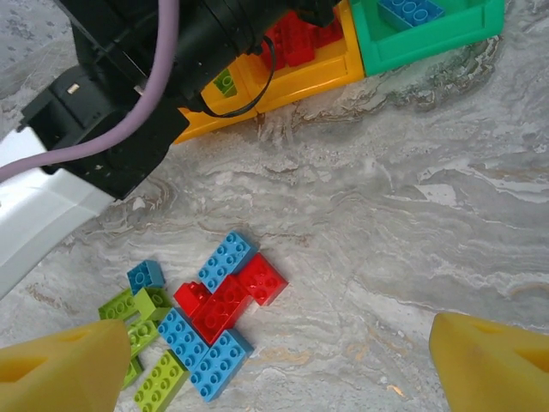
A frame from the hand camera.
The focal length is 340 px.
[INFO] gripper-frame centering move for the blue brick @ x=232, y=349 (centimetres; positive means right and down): -4, 19
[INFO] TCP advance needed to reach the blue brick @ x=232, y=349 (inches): 6
